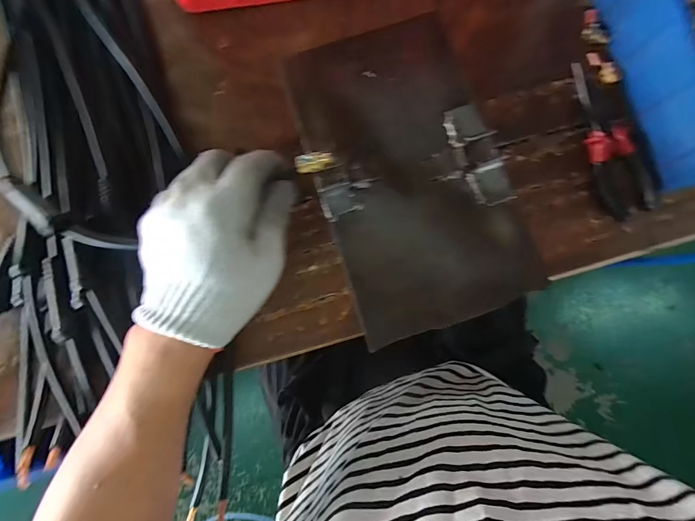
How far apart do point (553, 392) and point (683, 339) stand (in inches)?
17.13

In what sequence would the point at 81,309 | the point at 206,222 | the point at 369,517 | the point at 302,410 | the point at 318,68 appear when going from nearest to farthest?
the point at 206,222
the point at 369,517
the point at 81,309
the point at 318,68
the point at 302,410

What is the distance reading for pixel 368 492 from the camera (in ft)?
0.865

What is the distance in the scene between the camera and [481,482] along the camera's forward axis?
249 mm

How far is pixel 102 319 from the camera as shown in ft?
0.996

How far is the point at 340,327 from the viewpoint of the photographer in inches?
13.63

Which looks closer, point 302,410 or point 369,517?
point 369,517

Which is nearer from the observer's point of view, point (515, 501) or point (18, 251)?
point (515, 501)

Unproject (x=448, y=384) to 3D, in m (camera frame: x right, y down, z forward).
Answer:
(0.113, 0.139, 0.397)

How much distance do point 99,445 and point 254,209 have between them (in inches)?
7.31

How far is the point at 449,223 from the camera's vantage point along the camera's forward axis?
0.340 metres

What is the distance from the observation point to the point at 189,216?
8.74 inches

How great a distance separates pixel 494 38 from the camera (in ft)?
1.205

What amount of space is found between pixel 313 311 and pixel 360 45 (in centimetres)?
27.0

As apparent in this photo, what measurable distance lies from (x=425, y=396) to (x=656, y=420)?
3.717 feet

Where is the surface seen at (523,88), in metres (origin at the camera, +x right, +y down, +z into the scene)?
(0.183, -0.179, 0.369)

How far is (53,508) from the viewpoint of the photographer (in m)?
0.235

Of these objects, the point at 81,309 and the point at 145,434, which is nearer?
the point at 145,434

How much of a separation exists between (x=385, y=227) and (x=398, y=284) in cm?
5.6

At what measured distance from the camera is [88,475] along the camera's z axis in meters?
0.229

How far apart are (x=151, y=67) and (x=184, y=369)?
0.297 metres

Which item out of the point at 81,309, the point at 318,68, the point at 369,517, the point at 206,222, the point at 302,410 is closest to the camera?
the point at 206,222

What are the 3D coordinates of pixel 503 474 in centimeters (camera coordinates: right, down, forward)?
(11.2, 15.3, 25.3)
